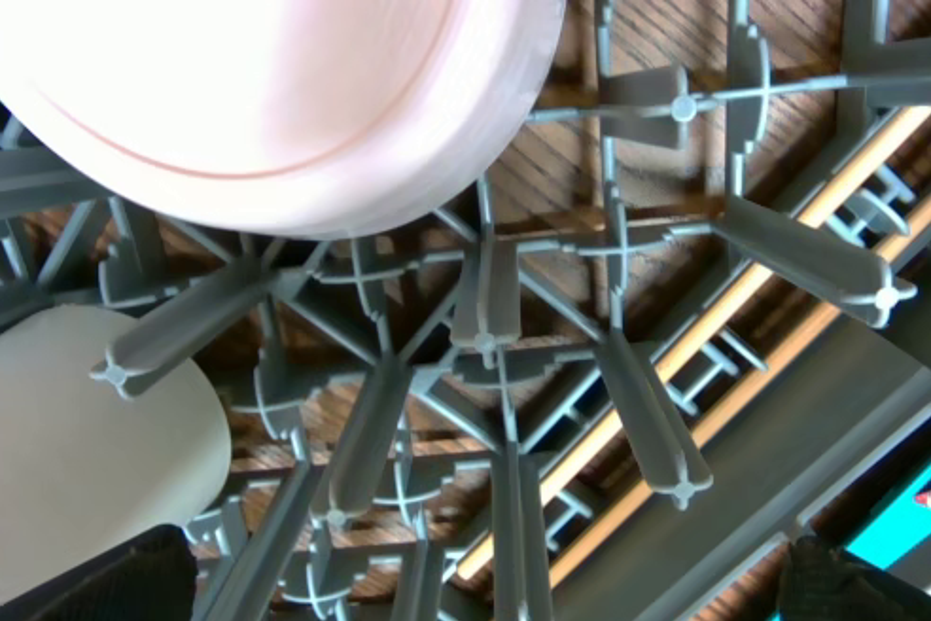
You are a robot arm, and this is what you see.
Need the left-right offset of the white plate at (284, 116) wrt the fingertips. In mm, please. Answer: I need to move sideways to line up with the white plate at (284, 116), and the move is 33 mm left.
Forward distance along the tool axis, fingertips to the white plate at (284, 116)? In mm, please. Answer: Ignoring sideways offset, the white plate at (284, 116) is ahead of the fingertips along the gripper's pointing direction by 36 mm.
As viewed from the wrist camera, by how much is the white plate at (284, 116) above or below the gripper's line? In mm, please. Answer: To bring the jaws onto the white plate at (284, 116) vertically in the wrist view, the gripper should travel 61 mm up.
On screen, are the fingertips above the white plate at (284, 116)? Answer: No.
